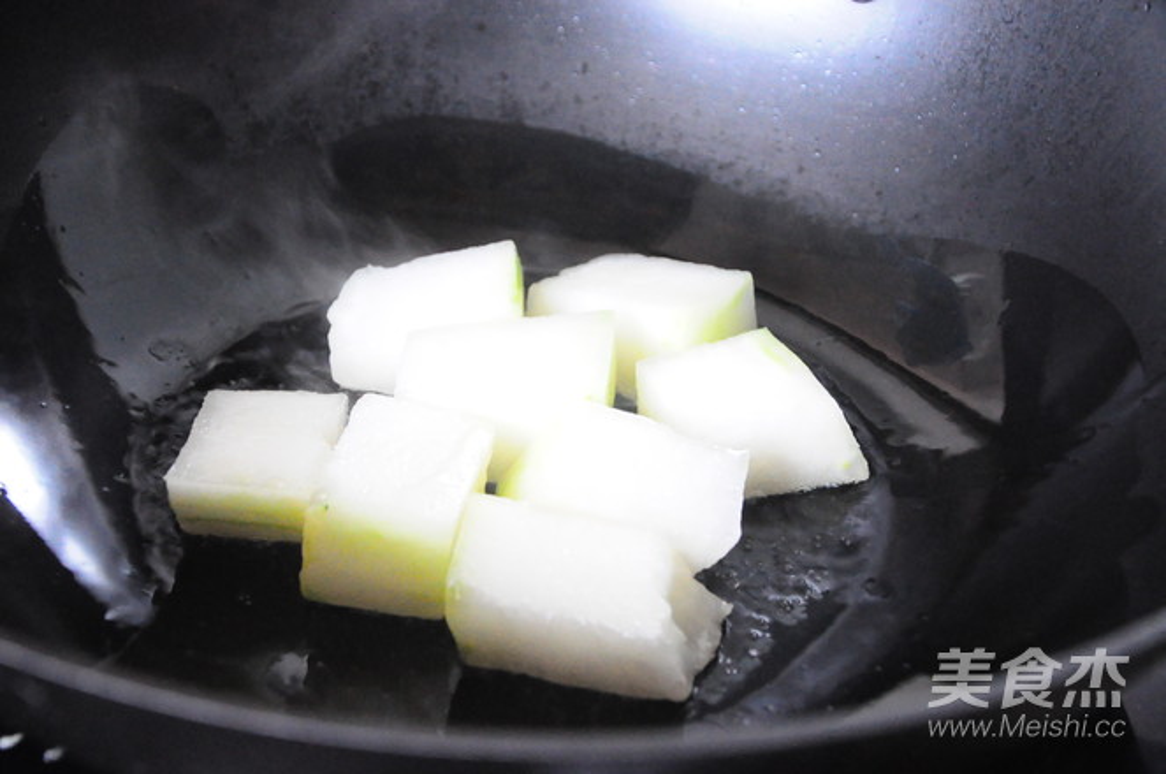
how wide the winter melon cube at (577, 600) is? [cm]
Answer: 2.7 centimetres
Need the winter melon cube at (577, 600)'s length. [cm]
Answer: I'd put the winter melon cube at (577, 600) at 4.6 centimetres.
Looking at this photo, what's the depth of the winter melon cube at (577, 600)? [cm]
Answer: Approximately 31.7 centimetres.
